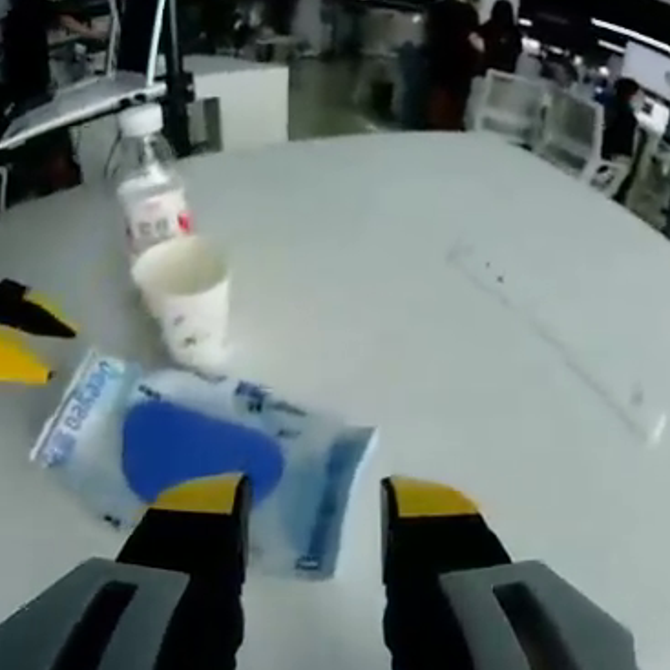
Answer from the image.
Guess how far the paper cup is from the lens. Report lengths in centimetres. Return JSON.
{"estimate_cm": 28.8}
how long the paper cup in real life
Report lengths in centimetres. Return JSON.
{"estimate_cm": 10.0}
